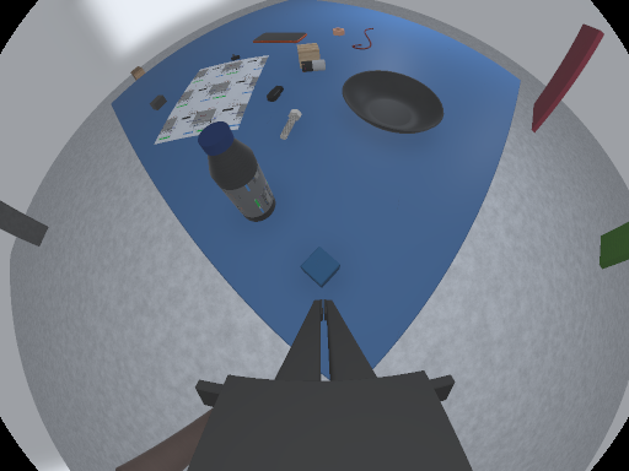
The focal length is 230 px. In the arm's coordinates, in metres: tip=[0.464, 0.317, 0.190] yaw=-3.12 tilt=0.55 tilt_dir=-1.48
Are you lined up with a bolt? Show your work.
Bolt: pixel (290, 124)
Where the gripper would land: (325, 305)
Offset right in the picture ≈ -0.046 m
Offset up in the picture ≈ 0.271 m
Picture right, in the arm's axes = (cos(yaw), sin(yaw)) = (cos(-3.12), sin(-3.12)) = (-1.000, -0.022)
Picture up, in the arm's axes = (-sin(yaw), cos(yaw)) = (0.022, -1.000)
Move = offset right × picture right + offset up × picture up = -0.046 × (-1.000, -0.022) + 0.271 × (0.022, -1.000) = (0.052, -0.270) m
Goal = tip + move = (0.464, 0.317) + (0.052, -0.270) = (0.516, 0.047) m
Length of the move = √(0.052² + (-0.270)²) = 0.275 m
Lined up (within 0.02 m)? 0.275 ≥ 0.02, so no
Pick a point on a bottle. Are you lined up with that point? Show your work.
Bottle: pixel (237, 172)
Where the gripper would land: (325, 305)
Offset right in the picture ≈ -0.075 m
Offset up in the picture ≈ 0.115 m
Picture right, in the arm's axes = (cos(yaw), sin(yaw)) = (cos(-3.12), sin(-3.12)) = (-1.000, -0.022)
Picture up, in the arm's axes = (-sin(yaw), cos(yaw)) = (0.022, -1.000)
Move = offset right × picture right + offset up × picture up = -0.075 × (-1.000, -0.022) + 0.115 × (0.022, -1.000) = (0.078, -0.113) m
Goal = tip + move = (0.464, 0.317) + (0.078, -0.113) = (0.542, 0.204) m
Length of the move = √(0.078² + (-0.113)²) = 0.137 m
Lined up (within 0.02 m)? 0.137 ≥ 0.02, so no
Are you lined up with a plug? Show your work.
Plug: pixel (274, 93)
Where the gripper would land: (325, 305)
Offset right in the picture ≈ -0.081 m
Offset up in the picture ≈ 0.363 m
Picture right, in the arm's axes = (cos(yaw), sin(yaw)) = (cos(-3.12), sin(-3.12)) = (-1.000, -0.022)
Picture up, in the arm's axes = (-sin(yaw), cos(yaw)) = (0.022, -1.000)
Move = offset right × picture right + offset up × picture up = -0.081 × (-1.000, -0.022) + 0.363 × (0.022, -1.000) = (0.089, -0.361) m
Goal = tip + move = (0.464, 0.317) + (0.089, -0.361) = (0.553, -0.044) m
Length of the move = √(0.089² + (-0.361)²) = 0.372 m
Lined up (within 0.02 m)? 0.372 ≥ 0.02, so no
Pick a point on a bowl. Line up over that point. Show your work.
Bowl: pixel (392, 102)
Where the gripper would land: (325, 305)
Offset right in the picture ≈ 0.136 m
Offset up in the picture ≈ 0.339 m
Picture right, in the arm's axes = (cos(yaw), sin(yaw)) = (cos(-3.12), sin(-3.12)) = (-1.000, -0.022)
Picture up, in the arm's axes = (-sin(yaw), cos(yaw)) = (0.022, -1.000)
Move = offset right × picture right + offset up × picture up = 0.136 × (-1.000, -0.022) + 0.339 × (0.022, -1.000) = (-0.129, -0.342) m
Goal = tip + move = (0.464, 0.317) + (-0.129, -0.342) = (0.335, -0.025) m
Length of the move = √((-0.129)² + (-0.342)²) = 0.366 m
Already lined up (within 0.02 m)? 0.366 ≥ 0.02, so no
